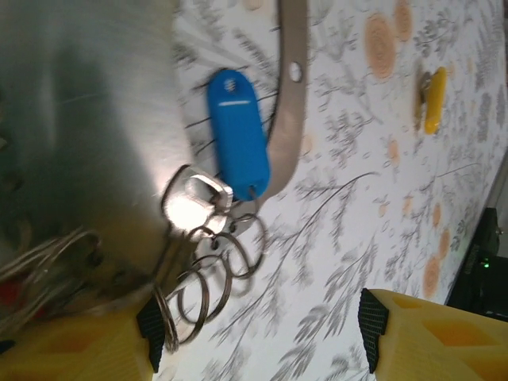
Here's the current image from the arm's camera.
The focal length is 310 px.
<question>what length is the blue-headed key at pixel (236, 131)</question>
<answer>4.9 cm</answer>
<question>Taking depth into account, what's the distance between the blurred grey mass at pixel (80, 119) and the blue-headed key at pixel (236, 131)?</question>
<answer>5.1 cm</answer>
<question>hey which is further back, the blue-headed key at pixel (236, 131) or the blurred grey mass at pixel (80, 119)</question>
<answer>The blue-headed key</answer>
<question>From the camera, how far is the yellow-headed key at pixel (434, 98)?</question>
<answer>22.1 cm</answer>
